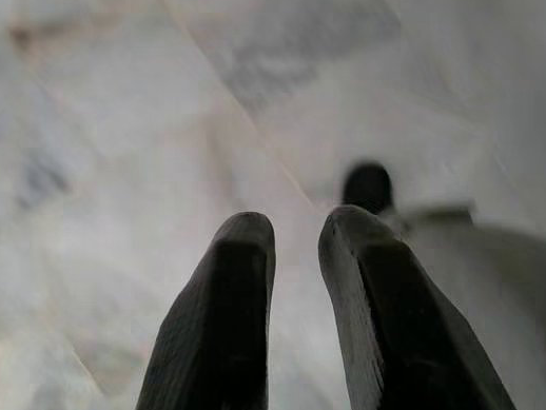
What's the camera depth reading for the surface at 414,57? In mm, please. Number only.
Answer: 614
What's the z-distance of the surface at 6,403 from the camera? In mm, please. Number only.
Answer: 768
between the surface at 331,222 and the surface at 112,326 which is further from camera
Answer: surface at 112,326
Which is nearer in depth, the surface at 287,70 or the surface at 447,303?
Answer: surface at 447,303
what depth is the surface at 180,308 at
In mm, please. Number only.
Answer: 69
Measure the surface at 414,57 to the surface at 447,303, straight line. In mm, please. Number only.
Answer: 619
